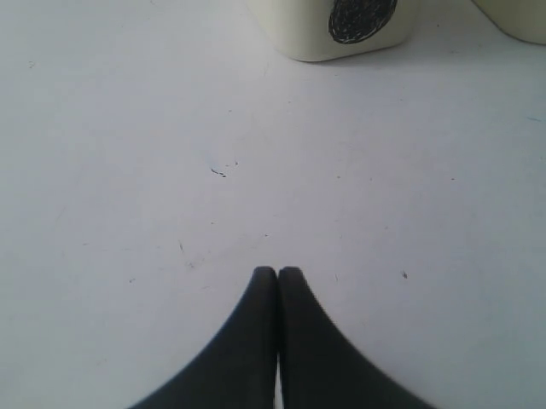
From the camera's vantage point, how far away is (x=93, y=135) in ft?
1.118

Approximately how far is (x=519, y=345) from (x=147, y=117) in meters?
0.306

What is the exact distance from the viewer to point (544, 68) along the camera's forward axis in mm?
409

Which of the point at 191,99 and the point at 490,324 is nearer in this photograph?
the point at 490,324

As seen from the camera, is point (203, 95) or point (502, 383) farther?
point (203, 95)

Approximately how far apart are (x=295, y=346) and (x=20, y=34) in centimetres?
51.7

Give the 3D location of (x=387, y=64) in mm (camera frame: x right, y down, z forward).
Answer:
(115, -120, 416)

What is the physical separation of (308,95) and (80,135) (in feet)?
0.641

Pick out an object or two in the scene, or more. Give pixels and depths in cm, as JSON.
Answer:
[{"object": "circle bin", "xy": [307, 34], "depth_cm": 37.9}]

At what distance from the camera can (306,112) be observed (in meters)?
0.362

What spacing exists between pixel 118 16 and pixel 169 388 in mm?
517

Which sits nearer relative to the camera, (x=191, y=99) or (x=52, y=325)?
(x=52, y=325)

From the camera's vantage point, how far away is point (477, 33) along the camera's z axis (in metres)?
0.460

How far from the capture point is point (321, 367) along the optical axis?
70 millimetres

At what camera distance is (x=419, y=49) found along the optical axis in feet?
1.426

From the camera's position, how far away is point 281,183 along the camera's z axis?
301 mm

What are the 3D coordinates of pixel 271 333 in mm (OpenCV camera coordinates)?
(0, 30, 85)

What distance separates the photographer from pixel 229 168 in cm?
31.2
